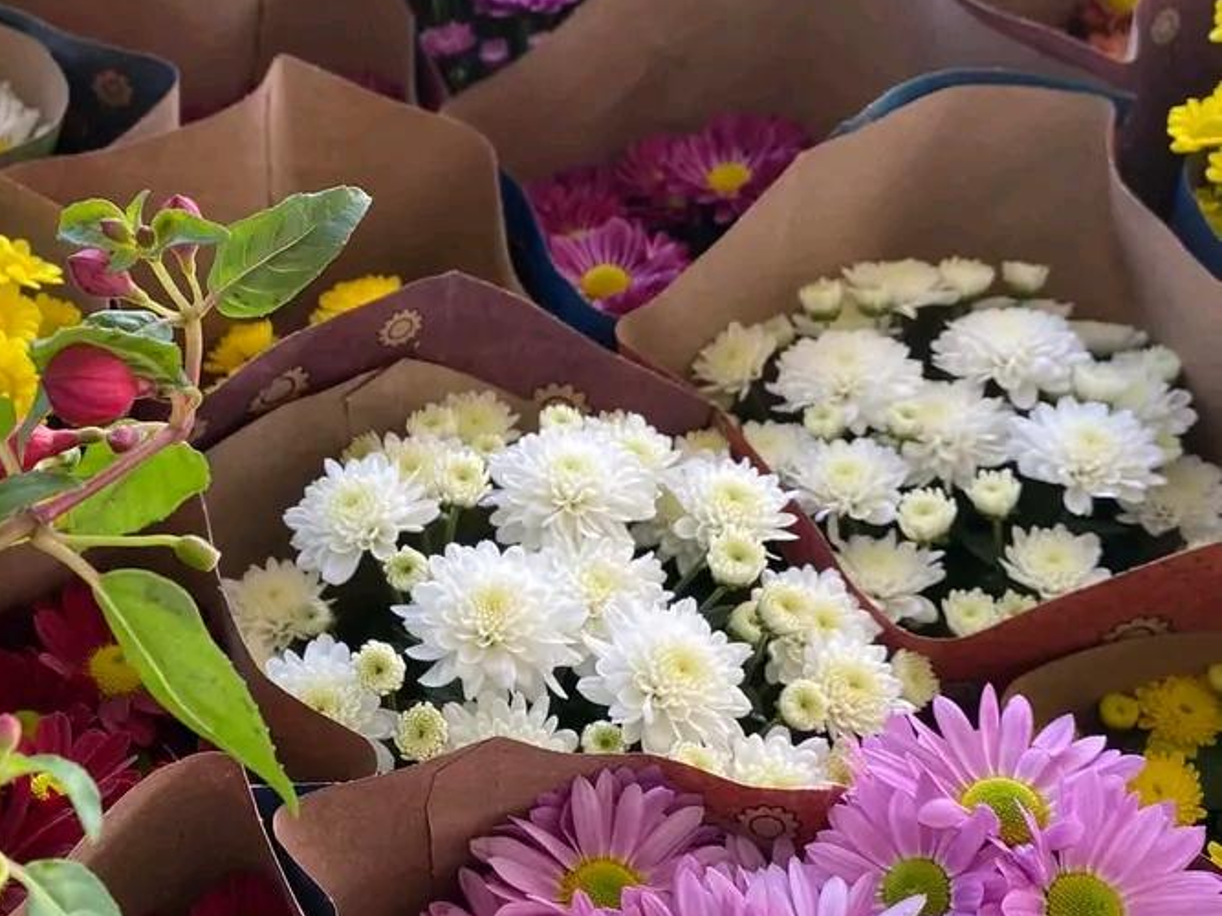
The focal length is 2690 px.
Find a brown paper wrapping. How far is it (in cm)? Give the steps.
Position in the image: (724, 35)
Endpoints: (449, 101), (1043, 57)
Apparent size = √((1043 - 449)² + (101 - 57)²) = 596 px
Physical size ≈ 20.3 cm
Distance from the camera = focal length · physical size / apparent size = 2690 · 20.3 / 596 = 91.6 cm
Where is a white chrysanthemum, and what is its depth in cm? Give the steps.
Position in the image: (578, 484)
Endpoints: (493, 512), (671, 449)
Apparent size = √((671 - 493)² + (512 - 449)²) = 189 px
Physical size ≈ 4.8 cm
Distance from the camera = focal length · physical size / apparent size = 2690 · 4.8 / 189 = 68.3 cm
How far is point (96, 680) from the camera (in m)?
0.644
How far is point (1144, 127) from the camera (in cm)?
87.0
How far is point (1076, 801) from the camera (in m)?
0.583
